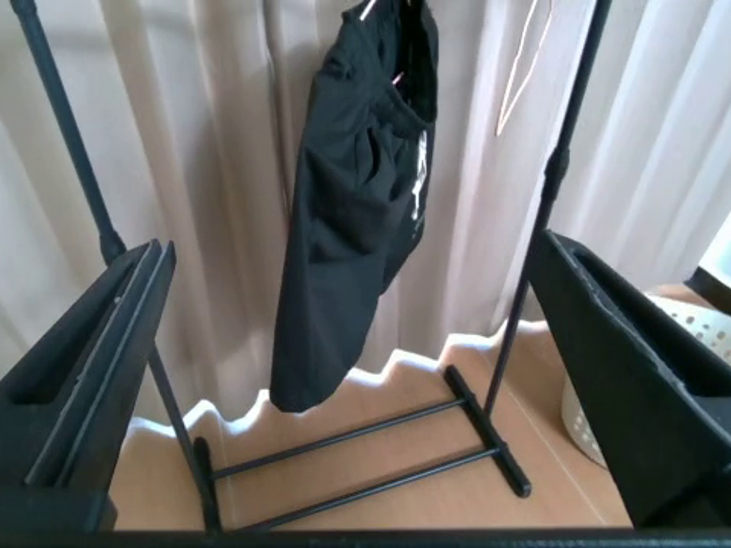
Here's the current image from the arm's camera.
**distance camera the spot at pixel column 599, row 239
In centimetres, please. No need to be exact.**
150 cm

**Estimate how far from the lens the spot at pixel column 92, row 67 is. In centimetres, please. No need to be exact.**
74 cm

**Which is closer to the camera if you compare the spot at pixel column 667, row 140 and the spot at pixel column 308, row 356?**
the spot at pixel column 308, row 356

**Estimate the camera's range to the spot at pixel column 724, row 230. In centimetres, please. No need to be exact.**
169 cm

**Guess how far the spot at pixel column 354, row 271 is from the lens. In centimetres, please. No need to be exact.**
70 cm

**Quick one: depth of the spot at pixel column 491, row 136, in centimetres? No need to be exact.**
110 cm

**Let me check the distance from the spot at pixel column 599, row 239 to the spot at pixel column 92, row 67. In centimetres, please. No need to be exact.**
136 cm

**From the spot at pixel column 354, row 271, how far is the spot at pixel column 724, row 230, in centimetres? No need to be exact.**
153 cm

